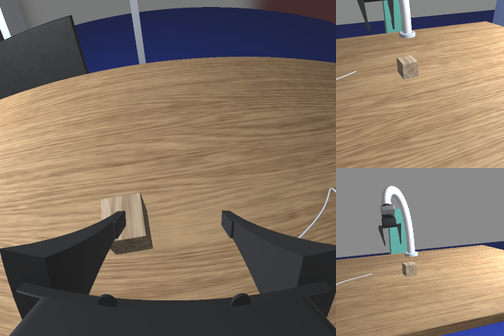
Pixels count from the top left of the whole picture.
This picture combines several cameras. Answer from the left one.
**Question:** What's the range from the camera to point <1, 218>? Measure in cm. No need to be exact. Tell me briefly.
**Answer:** The picture puts point <1, 218> at a depth of 32 cm.

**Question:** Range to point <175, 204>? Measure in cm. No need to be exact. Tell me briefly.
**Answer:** The depth of point <175, 204> is 32 cm.

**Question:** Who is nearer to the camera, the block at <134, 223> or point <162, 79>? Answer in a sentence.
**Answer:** The nearer to the camera, of the block at <134, 223> and point <162, 79>, is the block at <134, 223>.

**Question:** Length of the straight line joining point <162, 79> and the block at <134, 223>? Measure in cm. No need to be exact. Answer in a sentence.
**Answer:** Taking depth into account, point <162, 79> and the block at <134, 223> are 40 cm apart.

